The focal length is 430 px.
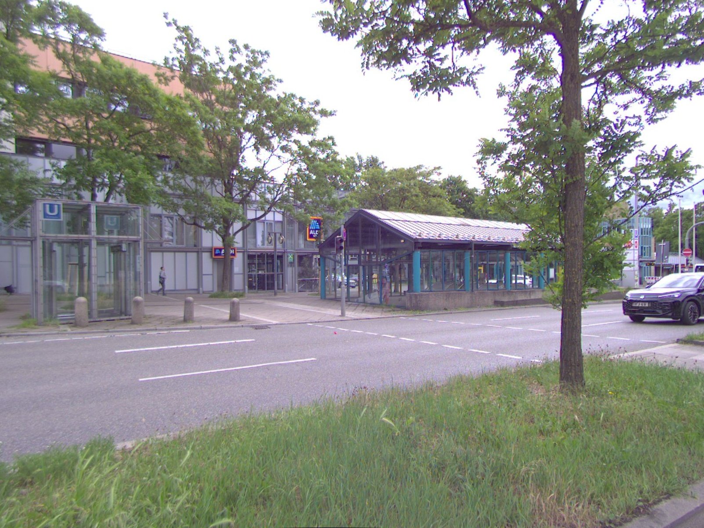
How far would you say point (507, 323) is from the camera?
512 inches

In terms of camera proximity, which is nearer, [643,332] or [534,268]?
[534,268]

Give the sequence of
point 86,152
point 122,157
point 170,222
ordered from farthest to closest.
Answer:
1. point 170,222
2. point 86,152
3. point 122,157

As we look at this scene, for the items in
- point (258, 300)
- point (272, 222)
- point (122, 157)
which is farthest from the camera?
point (272, 222)

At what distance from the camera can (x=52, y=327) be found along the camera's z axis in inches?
443

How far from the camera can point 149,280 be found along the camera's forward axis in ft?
88.8

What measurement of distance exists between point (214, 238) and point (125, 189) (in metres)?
14.6

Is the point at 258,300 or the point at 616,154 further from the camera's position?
the point at 258,300

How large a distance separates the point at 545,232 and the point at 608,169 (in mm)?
1117

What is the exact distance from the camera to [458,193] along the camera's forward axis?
6543 centimetres

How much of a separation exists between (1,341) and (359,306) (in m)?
12.4

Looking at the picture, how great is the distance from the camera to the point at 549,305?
15.5ft

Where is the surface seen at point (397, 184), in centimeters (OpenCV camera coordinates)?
(316, -538, 3067)

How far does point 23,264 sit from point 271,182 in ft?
53.7

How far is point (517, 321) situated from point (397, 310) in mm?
5068

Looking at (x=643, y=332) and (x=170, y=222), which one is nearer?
(x=643, y=332)

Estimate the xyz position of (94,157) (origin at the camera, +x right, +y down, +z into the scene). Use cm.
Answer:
(-904, -358, 1487)

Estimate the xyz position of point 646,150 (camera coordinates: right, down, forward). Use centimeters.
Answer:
(305, -113, 464)

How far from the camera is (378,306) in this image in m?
18.4

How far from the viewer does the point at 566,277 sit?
4412mm

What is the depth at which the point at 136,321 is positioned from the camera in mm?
12525

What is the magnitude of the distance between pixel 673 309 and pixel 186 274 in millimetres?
25663

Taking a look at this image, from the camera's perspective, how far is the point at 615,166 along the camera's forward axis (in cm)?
493
